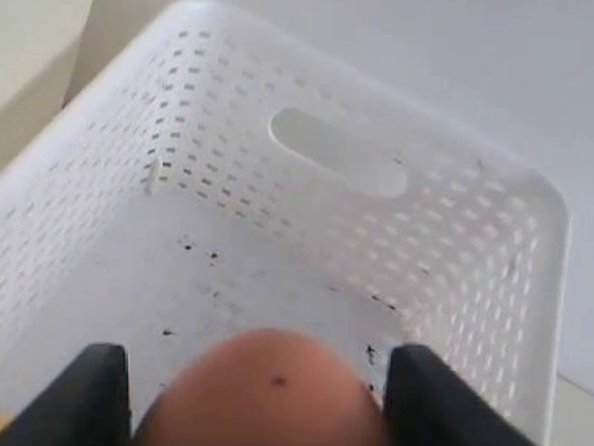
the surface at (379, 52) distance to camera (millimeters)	257
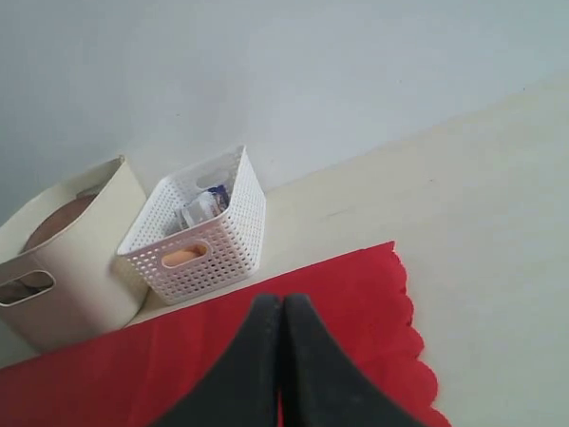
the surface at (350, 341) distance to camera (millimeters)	388
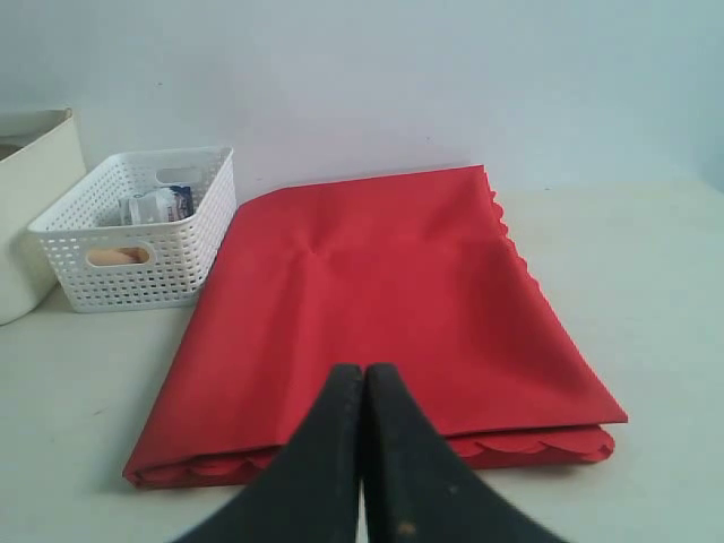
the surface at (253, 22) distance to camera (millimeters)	600
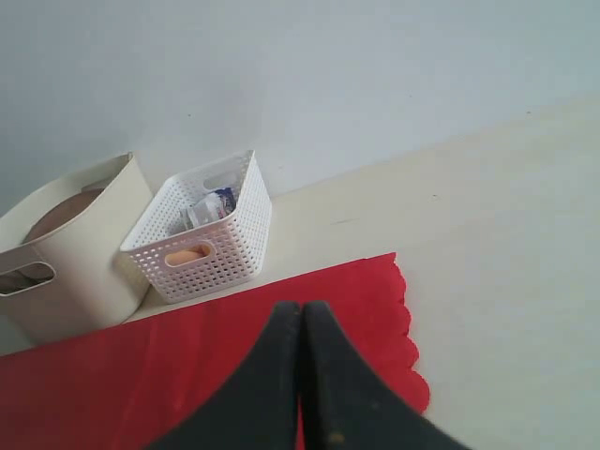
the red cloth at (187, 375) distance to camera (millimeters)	427
